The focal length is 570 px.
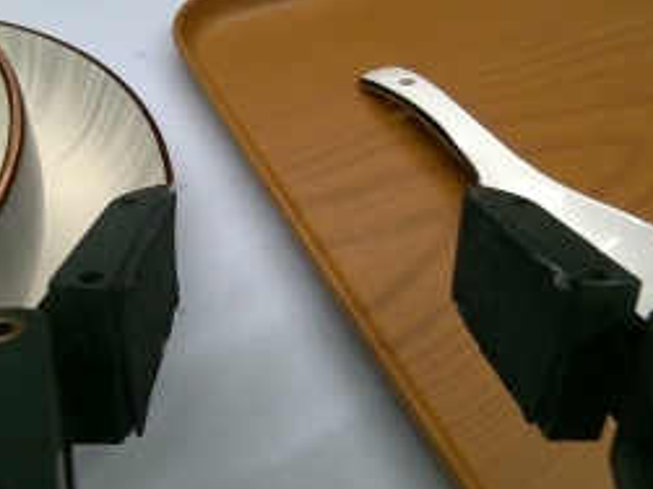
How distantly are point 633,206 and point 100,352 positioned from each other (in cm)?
18.7

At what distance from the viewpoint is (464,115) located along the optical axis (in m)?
0.198

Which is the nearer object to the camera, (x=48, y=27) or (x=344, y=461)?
(x=344, y=461)

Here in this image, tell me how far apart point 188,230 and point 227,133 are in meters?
0.046

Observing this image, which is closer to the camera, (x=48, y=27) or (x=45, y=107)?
(x=45, y=107)

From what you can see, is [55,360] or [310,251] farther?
[310,251]

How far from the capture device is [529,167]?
18.7cm

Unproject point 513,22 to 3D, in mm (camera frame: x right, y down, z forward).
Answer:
(85, -102, 262)

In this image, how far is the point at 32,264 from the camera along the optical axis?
10.8 centimetres

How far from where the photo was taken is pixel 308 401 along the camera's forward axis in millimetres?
147

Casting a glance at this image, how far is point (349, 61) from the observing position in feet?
0.762

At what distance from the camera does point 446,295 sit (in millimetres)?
170

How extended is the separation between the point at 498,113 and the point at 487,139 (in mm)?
35

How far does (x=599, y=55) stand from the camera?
252 mm

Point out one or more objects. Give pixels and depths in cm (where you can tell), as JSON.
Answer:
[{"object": "plate", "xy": [107, 128], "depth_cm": 17.2}, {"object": "spoon", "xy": [521, 185]}]

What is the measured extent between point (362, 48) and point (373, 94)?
0.031m

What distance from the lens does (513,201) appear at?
0.336 ft

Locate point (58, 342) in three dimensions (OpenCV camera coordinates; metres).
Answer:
(-0.036, 0.013, 0.073)
